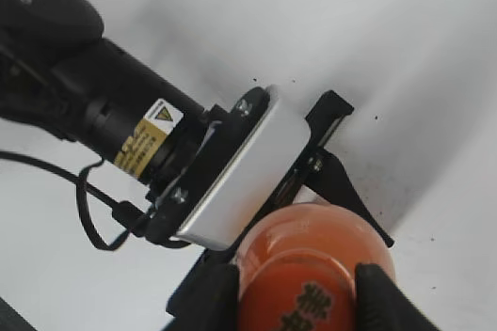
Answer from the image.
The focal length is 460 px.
1. Fingertips to the orange cap seen at (298, 323), what's the distance, in cm?
1.7
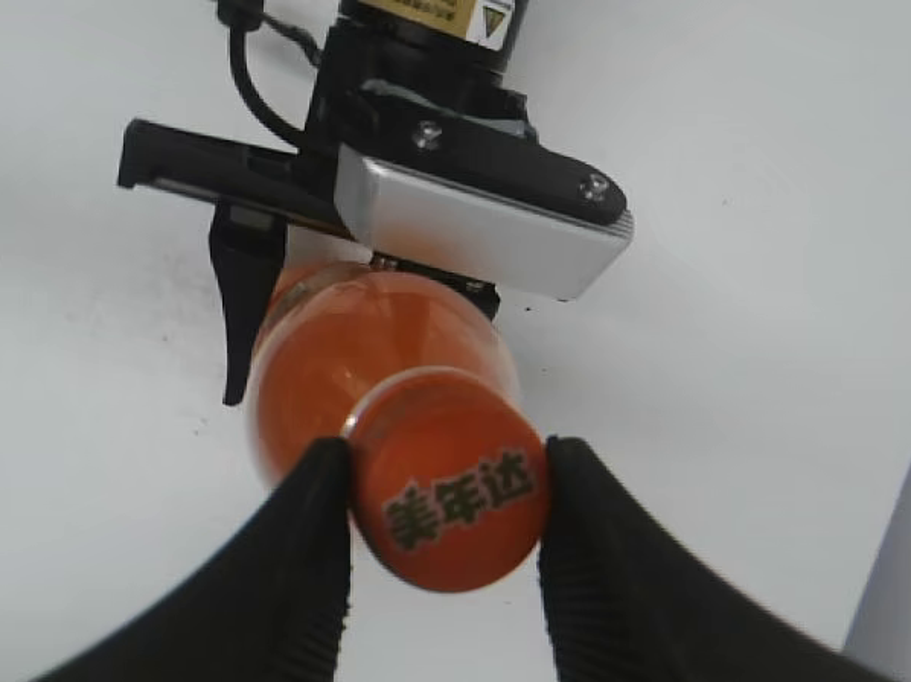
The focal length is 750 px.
2. Fingertips to the orange cap seen at (448, 498), what's the distance, in cm?
1.8
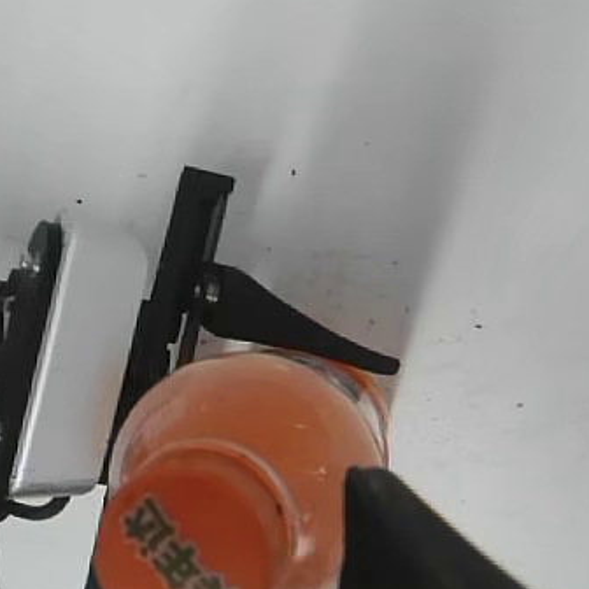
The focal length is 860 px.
3. Fingertips to the cap seen at (197, 561), what's the distance, in cm?
1.1
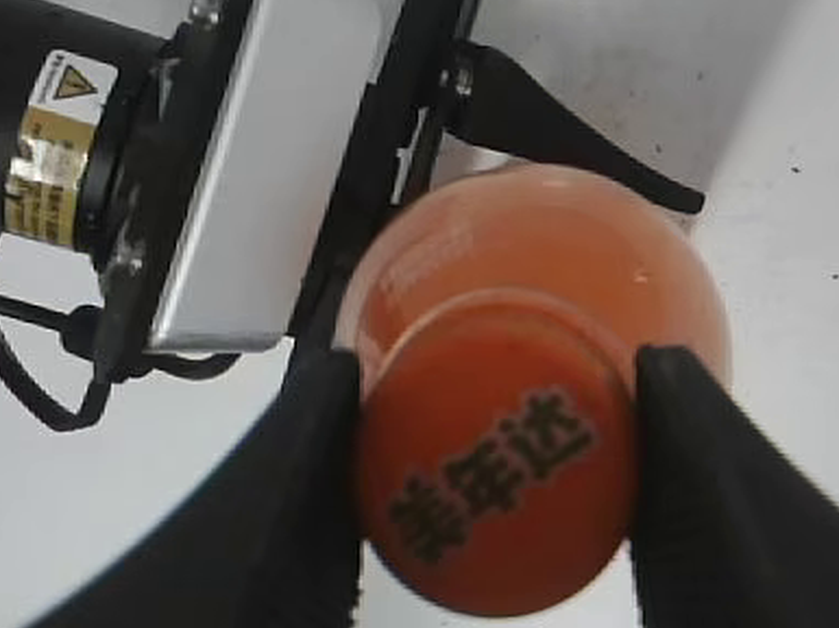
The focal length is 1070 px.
4. Fingertips to the cap seen at (491, 480), what's the distance, in cm?
1.5
